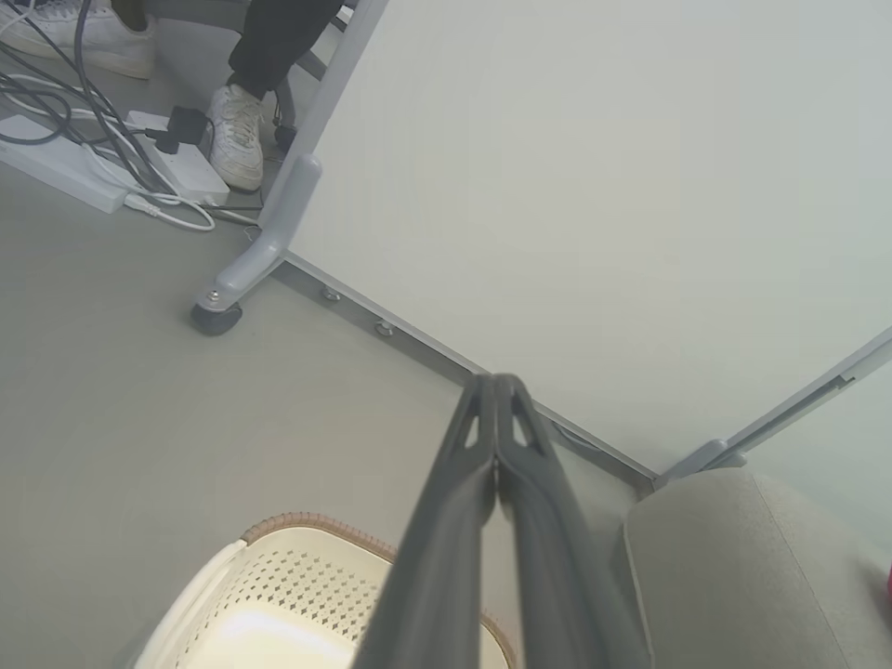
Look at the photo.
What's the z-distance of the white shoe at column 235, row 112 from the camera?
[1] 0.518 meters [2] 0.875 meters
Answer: [2]
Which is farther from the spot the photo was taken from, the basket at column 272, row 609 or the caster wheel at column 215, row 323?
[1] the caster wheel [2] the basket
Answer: [1]
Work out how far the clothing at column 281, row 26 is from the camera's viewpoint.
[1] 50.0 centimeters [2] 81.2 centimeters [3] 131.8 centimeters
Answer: [2]
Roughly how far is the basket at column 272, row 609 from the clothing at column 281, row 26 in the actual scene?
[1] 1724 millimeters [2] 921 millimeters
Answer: [2]
